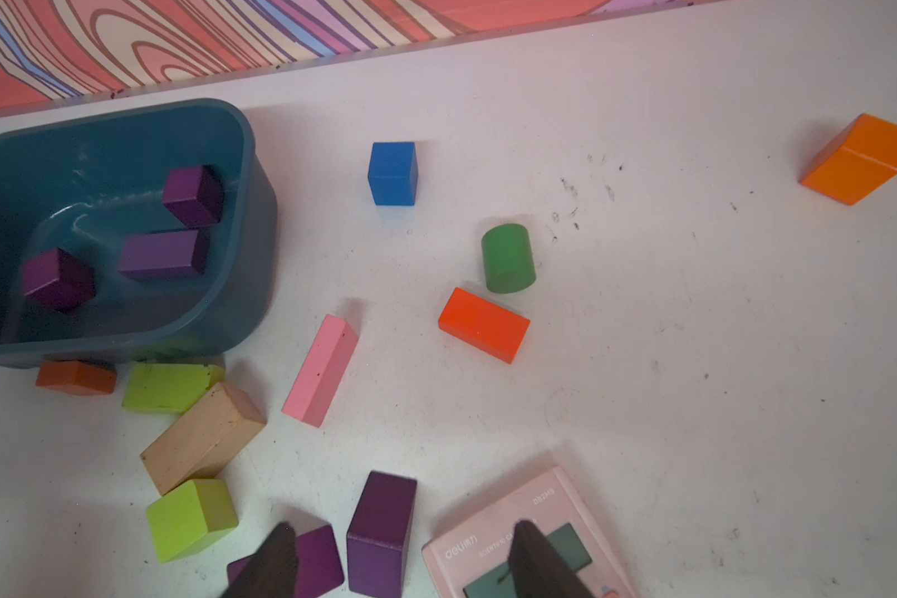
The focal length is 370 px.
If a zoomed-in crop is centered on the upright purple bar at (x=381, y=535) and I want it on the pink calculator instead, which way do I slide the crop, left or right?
Right.
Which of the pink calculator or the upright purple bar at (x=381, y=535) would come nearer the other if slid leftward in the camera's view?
The pink calculator.
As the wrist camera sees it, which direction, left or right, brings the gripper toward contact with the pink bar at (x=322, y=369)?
Left.
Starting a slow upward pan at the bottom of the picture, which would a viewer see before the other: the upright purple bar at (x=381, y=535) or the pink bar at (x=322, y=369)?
The upright purple bar.
